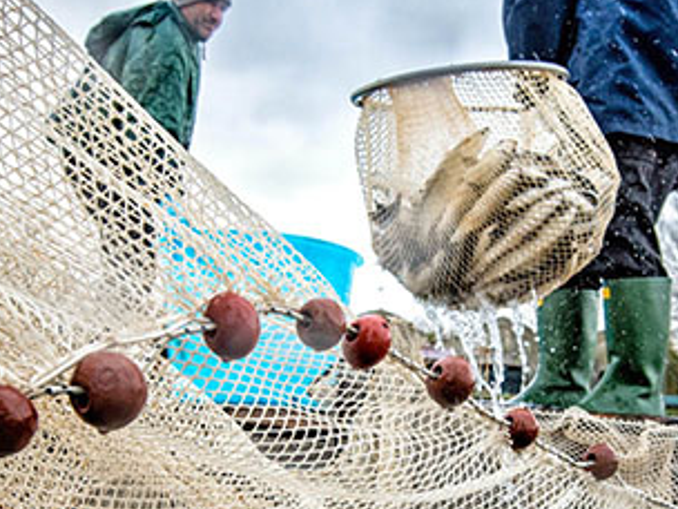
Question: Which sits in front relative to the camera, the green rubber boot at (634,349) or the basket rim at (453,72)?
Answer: The closer one is the basket rim.

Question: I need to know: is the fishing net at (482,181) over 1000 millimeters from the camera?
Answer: Yes

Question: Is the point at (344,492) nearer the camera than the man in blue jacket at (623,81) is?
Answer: Yes

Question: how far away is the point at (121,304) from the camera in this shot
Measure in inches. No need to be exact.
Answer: Somewhere near 41 inches.

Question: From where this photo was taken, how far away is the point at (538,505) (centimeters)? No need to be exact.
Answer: 141 centimeters.

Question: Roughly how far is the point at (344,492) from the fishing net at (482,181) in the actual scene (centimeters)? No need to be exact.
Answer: That's roughly 95 centimeters.

